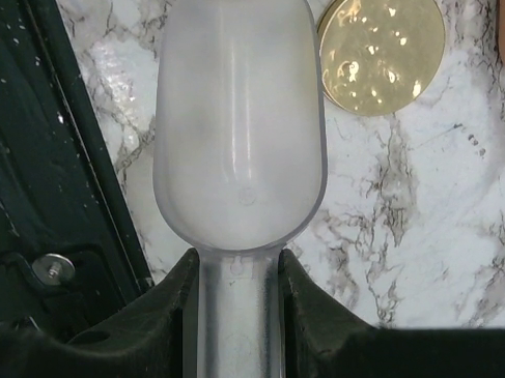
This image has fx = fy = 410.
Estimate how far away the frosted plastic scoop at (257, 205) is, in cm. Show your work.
True span: about 5.0 cm
Endpoints: (159, 205), (317, 205)
Apparent span = 317 - 159 = 158 px
Depth = focal length * true span / apparent span = 410 * 5.0 / 158 = 13.0 cm
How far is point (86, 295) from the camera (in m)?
0.325
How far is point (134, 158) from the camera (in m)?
0.277
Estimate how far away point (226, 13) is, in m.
0.130
